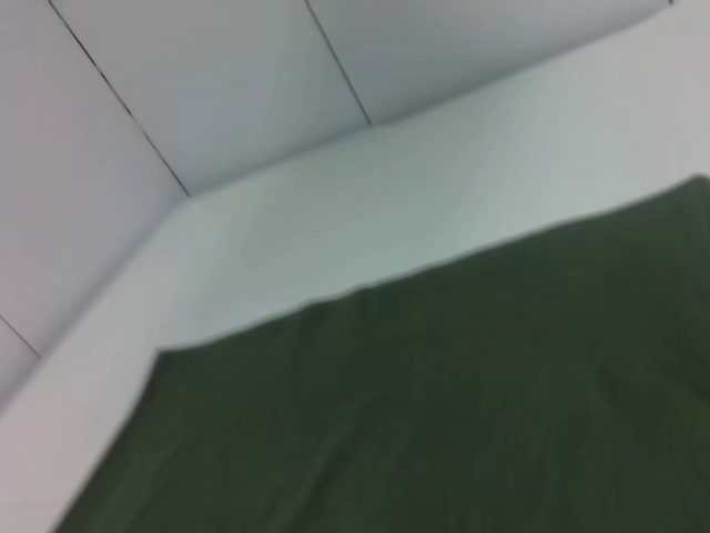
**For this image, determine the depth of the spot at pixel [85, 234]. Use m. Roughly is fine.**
Roughly 0.99 m from the viewpoint.

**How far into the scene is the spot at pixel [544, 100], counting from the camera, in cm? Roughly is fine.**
Roughly 72 cm.

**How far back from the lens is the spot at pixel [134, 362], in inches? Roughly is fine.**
Looks like 29 in.

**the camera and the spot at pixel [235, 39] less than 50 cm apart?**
nope

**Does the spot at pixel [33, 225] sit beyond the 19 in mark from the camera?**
yep

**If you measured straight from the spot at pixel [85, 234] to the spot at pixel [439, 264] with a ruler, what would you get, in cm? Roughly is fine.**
The distance is about 63 cm.

